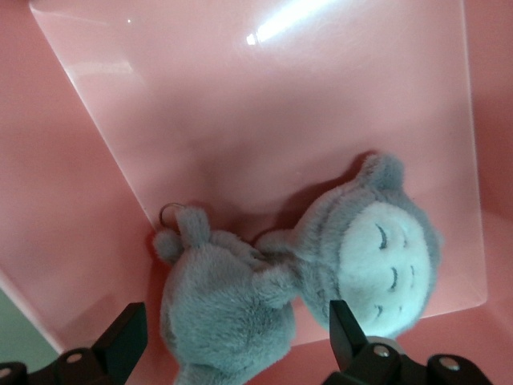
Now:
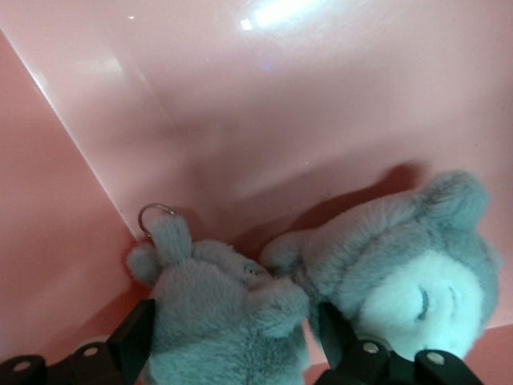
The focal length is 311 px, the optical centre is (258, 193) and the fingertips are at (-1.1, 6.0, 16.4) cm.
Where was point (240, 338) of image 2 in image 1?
[246, 306]
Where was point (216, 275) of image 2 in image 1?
[229, 257]
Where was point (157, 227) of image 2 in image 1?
[184, 215]
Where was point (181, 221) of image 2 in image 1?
[202, 213]
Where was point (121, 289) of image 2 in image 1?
[145, 265]
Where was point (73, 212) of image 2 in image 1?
[109, 207]
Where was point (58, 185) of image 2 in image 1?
[97, 185]
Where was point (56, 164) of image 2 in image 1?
[96, 168]
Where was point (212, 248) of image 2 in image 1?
[226, 236]
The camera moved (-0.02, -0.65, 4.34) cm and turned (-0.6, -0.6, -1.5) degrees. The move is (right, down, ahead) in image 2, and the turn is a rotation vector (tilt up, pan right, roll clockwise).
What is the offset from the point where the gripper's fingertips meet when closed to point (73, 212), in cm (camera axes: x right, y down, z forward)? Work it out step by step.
Same point in image 1: (109, 207)
Lens distortion: small
Without the rotation = (109, 207) rotated by (0.6, 0.6, 1.5) degrees = (113, 200)
Shift in x = 113 − 73 = 40 px
Pixels from centre = 113 − 258 = -145 px
Depth = (focal length × move right − pixels from centre × move ahead) ÷ shift = (311 × (-0.02) − (-145) × 4.34) ÷ 40 = (-6.22 − (-629.3)) ÷ 40 = 623.08 ÷ 40 = 15.6 cm
Right of the camera = (x − centre x) × depth ÷ focal length = (73 − 258) × 15.6 ÷ 311 = -9.3 cm
Down from the camera = (y − centre y) × depth ÷ focal length = (212 − 193) × 15.6 ÷ 311 = 1.0 cm
From the fingertips = (right, down, depth) − fingertips = (-9.3, 1.0, 15.6) − (-1.1, 6.0, 16.4) = (-8.2, -5.0, -0.8) cm
Between the fingers? no
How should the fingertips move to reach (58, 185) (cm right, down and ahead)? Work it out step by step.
Same point in image 1: (97, 185)
Lens distortion: small
Without the rotation = (97, 185) rotated by (0.6, 0.6, 1.5) degrees = (101, 178)
Shift in x = 101 − 58 = 43 px
Pixels from centre = 101 − 258 = -157 px
Depth = (focal length × move right − pixels from centre × move ahead) ÷ shift = (311 × (-0.02) − (-157) × 4.34) ÷ 43 = (-6.22 − (-681.38)) ÷ 43 = 675.16 ÷ 43 = 15.7 cm
Right of the camera = (x − centre x) × depth ÷ focal length = (58 − 258) × 15.7 ÷ 311 = -10.1 cm
Down from the camera = (y − centre y) × depth ÷ focal length = (185 − 193) × 15.7 ÷ 311 = -0.4 cm
From the fingertips = (right, down, depth) − fingertips = (-10.1, -0.4, 15.7) − (-1.1, 6.0, 16.4) = (-9.0, -6.4, -0.7) cm
Between the fingers? no
